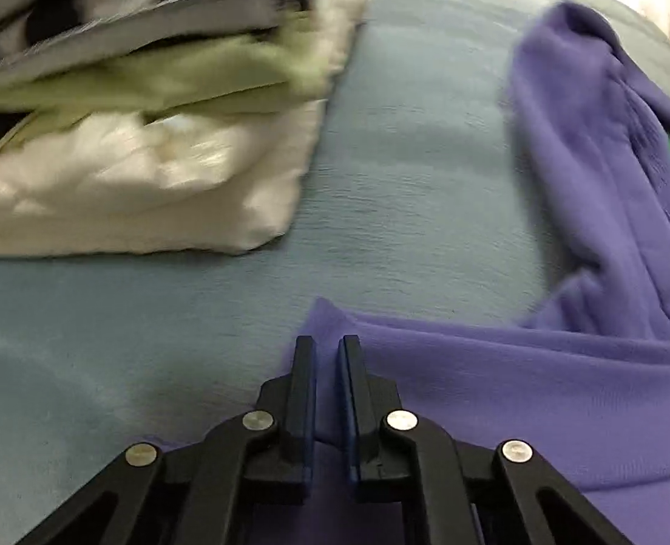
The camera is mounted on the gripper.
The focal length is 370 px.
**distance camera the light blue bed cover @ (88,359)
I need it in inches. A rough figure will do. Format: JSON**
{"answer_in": 5}

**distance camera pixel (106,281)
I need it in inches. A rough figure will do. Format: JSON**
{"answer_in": 5}

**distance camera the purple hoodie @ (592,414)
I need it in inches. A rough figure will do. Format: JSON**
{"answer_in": 4}

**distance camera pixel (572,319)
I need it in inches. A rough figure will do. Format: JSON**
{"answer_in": 5}

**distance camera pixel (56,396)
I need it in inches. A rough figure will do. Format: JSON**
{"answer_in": 4}

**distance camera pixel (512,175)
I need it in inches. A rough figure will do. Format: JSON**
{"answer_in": 7}

